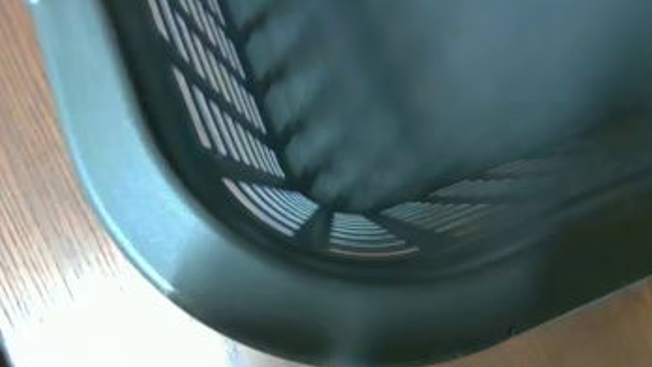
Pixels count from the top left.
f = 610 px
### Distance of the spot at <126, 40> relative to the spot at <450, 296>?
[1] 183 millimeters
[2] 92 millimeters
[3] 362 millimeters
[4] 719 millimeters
[2] 92 millimeters

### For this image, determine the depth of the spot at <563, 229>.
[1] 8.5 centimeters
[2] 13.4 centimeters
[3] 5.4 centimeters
[2] 13.4 centimeters

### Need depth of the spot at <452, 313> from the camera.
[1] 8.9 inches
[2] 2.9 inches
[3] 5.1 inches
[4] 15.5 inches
[3] 5.1 inches

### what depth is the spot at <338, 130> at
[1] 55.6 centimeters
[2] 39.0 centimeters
[2] 39.0 centimeters

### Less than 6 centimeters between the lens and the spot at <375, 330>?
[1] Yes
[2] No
[2] No

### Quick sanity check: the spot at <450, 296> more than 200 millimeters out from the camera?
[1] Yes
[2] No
[2] No

